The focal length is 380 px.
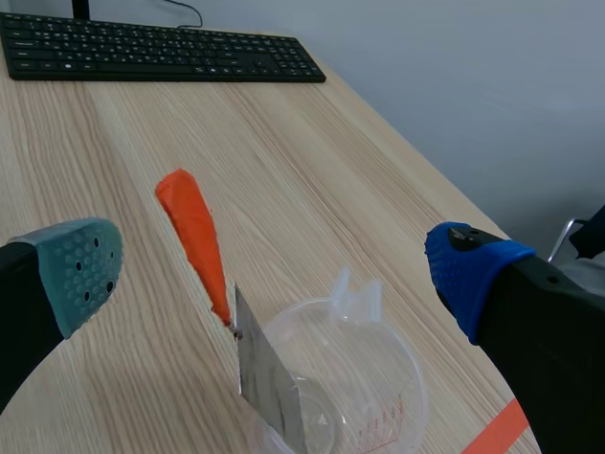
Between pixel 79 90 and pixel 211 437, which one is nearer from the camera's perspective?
pixel 211 437

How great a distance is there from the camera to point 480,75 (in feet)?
2.233

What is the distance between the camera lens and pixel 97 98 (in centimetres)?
40.4

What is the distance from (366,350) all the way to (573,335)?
0.250 metres

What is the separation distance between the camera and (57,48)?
16.31 inches

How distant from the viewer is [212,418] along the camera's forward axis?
235 mm

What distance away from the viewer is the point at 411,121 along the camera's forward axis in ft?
2.493

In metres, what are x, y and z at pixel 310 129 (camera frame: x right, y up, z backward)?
(0.011, 0.128, -0.495)

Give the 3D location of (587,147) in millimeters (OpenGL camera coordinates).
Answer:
(574, 161, -736)

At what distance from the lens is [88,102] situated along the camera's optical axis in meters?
0.394

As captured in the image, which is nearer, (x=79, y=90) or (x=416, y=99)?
(x=79, y=90)

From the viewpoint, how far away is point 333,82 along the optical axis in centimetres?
61.2

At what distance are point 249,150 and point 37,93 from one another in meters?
0.220

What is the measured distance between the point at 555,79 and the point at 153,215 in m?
0.726

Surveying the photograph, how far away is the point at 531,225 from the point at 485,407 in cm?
72.6

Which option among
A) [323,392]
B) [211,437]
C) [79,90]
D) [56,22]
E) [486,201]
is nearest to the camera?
[211,437]

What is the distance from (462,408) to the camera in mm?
293

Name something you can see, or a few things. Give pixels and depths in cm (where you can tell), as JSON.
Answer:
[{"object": "thin metal strip", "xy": [269, 381]}, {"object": "wooden table", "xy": [311, 159], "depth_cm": 45.1}, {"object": "clear beaker", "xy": [384, 381]}, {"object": "black keyboard", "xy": [158, 50], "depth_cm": 47.8}]
